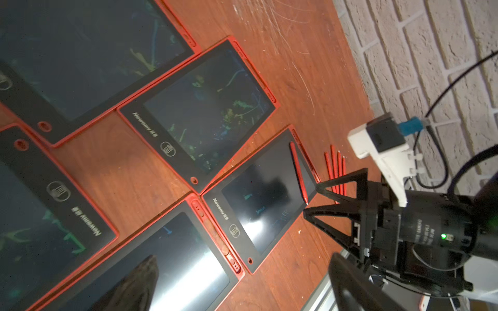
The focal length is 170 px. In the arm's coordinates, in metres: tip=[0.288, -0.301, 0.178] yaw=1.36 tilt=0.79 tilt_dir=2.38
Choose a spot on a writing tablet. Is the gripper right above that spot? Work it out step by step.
Writing tablet: pixel (83, 52)
Spot straight below the gripper: (189, 220)
Gap right in the picture ≈ -0.131 m
Gap up in the picture ≈ 0.185 m
Picture right, in the arm's axes = (cos(yaw), sin(yaw)) = (cos(1.36), sin(1.36)) = (0.209, 0.978)
Picture up, in the arm's axes = (-sin(yaw), cos(yaw)) = (-0.978, 0.209)
Move = gap right · picture right + gap up · picture up = -0.131 · (0.209, 0.978) + 0.185 · (-0.978, 0.209) = (-0.208, -0.089) m
Goal = tip + move = (0.288, -0.301) + (-0.208, -0.089) = (0.080, -0.390) m
Distance to move = √((-0.208)² + (-0.089)²) = 0.226 m
Lined up (within 0.02 m)? 0.226 ≥ 0.02, so no
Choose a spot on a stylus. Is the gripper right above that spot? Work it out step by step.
Stylus: pixel (293, 147)
Spot straight below the gripper: (189, 220)
Gap right in the picture ≈ 0.186 m
Gap up in the picture ≈ 0.115 m
Picture right, in the arm's axes = (cos(yaw), sin(yaw)) = (cos(1.36), sin(1.36)) = (0.209, 0.978)
Picture up, in the arm's axes = (-sin(yaw), cos(yaw)) = (-0.978, 0.209)
Move = gap right · picture right + gap up · picture up = 0.186 · (0.209, 0.978) + 0.115 · (-0.978, 0.209) = (-0.074, 0.206) m
Goal = tip + move = (0.288, -0.301) + (-0.074, 0.206) = (0.214, -0.095) m
Distance to move = √((-0.074)² + 0.206²) = 0.219 m
Lined up (within 0.02 m)? 0.219 ≥ 0.02, so no
